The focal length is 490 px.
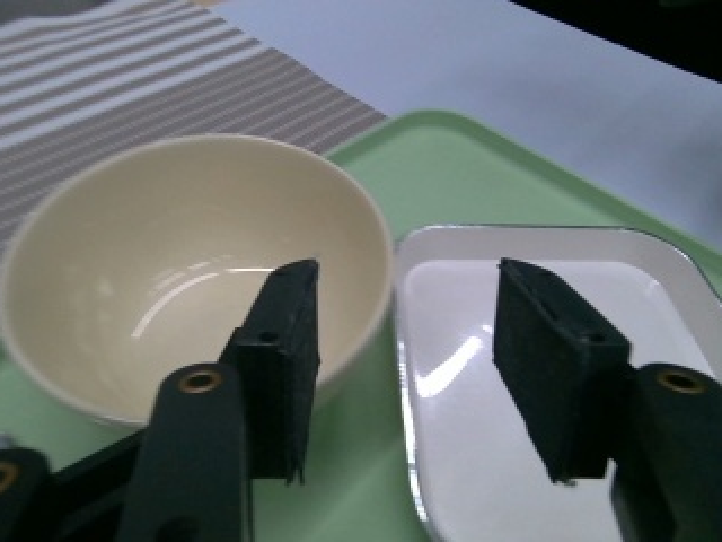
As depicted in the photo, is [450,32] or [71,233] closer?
[71,233]

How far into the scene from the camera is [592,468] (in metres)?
0.073

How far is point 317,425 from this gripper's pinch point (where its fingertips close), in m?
0.095

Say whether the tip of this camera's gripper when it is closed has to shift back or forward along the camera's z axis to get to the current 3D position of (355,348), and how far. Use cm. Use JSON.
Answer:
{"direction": "forward", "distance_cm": 2.3}

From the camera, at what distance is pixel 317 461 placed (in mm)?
179

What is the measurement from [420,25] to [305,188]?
0.315 meters

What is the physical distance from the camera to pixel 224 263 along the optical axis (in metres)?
0.214

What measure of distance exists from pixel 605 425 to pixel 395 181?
0.749 ft

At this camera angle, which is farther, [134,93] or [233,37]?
[233,37]

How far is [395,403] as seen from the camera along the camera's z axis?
7.72 inches

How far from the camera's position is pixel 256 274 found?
0.709 ft

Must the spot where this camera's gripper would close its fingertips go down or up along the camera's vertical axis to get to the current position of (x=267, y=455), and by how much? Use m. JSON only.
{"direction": "down", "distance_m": 0.022}

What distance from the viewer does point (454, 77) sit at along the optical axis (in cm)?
37.8

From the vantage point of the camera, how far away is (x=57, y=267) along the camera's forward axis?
16.0 cm

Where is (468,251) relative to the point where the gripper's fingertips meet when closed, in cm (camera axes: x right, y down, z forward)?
(4.5, -1.6, 13.6)

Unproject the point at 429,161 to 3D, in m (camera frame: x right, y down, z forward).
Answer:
(0.042, -0.067, 0.301)

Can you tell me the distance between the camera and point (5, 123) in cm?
29.2

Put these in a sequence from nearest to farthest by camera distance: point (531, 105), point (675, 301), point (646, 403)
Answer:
point (646, 403)
point (675, 301)
point (531, 105)

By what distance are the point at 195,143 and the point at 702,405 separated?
0.180 m

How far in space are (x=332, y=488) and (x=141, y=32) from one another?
0.376m

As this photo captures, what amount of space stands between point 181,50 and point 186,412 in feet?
1.229

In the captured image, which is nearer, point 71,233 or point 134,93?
point 71,233

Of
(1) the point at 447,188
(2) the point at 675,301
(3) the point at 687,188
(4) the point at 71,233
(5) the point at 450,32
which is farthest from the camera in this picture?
(5) the point at 450,32

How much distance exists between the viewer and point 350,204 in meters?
0.183

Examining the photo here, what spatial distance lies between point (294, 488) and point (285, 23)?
0.378 meters

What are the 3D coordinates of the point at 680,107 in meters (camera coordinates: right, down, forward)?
(0.249, -0.128, 0.381)

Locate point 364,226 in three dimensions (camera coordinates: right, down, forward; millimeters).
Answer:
(1, -16, 179)
